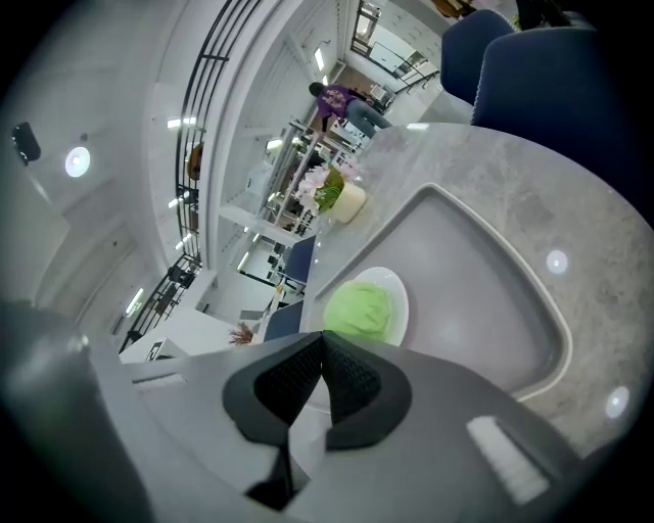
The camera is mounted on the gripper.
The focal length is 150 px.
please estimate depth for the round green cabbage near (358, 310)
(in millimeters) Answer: about 182 mm
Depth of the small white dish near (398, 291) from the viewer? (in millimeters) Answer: about 199 mm
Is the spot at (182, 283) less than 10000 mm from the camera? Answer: yes
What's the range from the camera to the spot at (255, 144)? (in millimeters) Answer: about 2962 mm
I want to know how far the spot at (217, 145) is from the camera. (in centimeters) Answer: about 201.9 cm
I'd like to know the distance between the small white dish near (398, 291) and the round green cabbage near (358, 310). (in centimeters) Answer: about 6.5 cm
